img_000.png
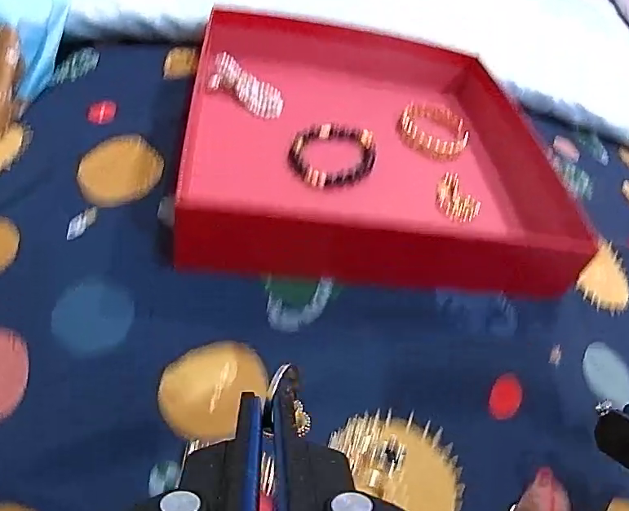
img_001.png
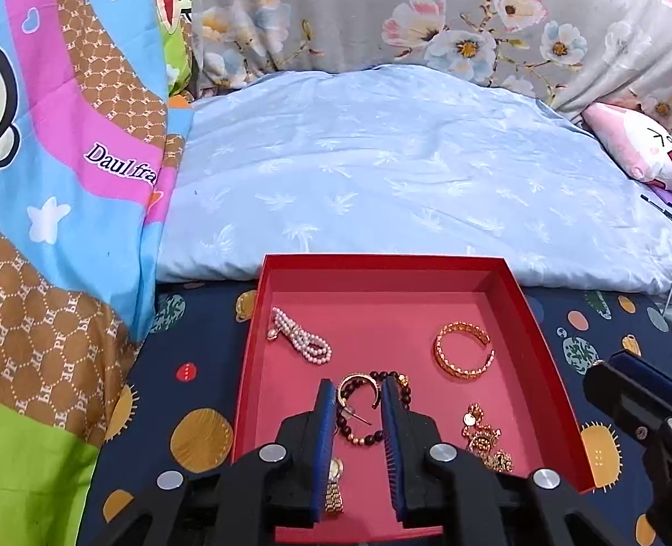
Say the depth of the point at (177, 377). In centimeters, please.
27.0 cm
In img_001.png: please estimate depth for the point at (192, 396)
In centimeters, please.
25.8 cm
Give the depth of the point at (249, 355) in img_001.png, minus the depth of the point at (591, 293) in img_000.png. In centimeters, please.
-7.7 cm
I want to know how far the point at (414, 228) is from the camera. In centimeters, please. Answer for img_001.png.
37.7 cm
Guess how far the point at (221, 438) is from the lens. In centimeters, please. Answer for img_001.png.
23.1 cm
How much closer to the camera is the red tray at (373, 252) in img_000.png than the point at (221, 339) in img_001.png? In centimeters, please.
5.2 cm
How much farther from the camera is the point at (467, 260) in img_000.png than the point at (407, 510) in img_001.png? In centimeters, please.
20.1 cm
